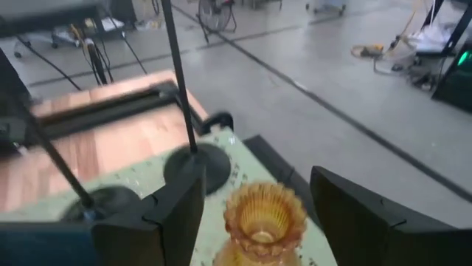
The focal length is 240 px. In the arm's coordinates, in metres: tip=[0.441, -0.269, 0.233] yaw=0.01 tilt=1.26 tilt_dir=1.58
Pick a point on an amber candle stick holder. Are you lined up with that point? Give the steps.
Amber candle stick holder: at (263, 214)
Where the gripper would land if it went straight down: (257, 197)
Offset right in the picture ≈ 0.002 m
Offset up in the picture ≈ -0.008 m
Picture right, in the arm's axes = (cos(yaw), sin(yaw)) = (cos(0.01), sin(0.01)) = (1.000, 0.010)
Picture up, in the arm's axes = (-sin(yaw), cos(yaw)) = (-0.010, 1.000)
Move = offset right * picture right + offset up * picture up = 0.002 * (1.000, 0.010) + (-0.008) * (-0.010, 1.000) = (0.002, -0.008) m
New position = tip + move = (0.441, -0.269) + (0.002, -0.008) = (0.443, -0.277) m
Distance to move = sqrt(0.002^2 + (-0.008)^2) = 0.008 m
Lined up (within 0.02 m)? 0.008 < 0.02, so yes
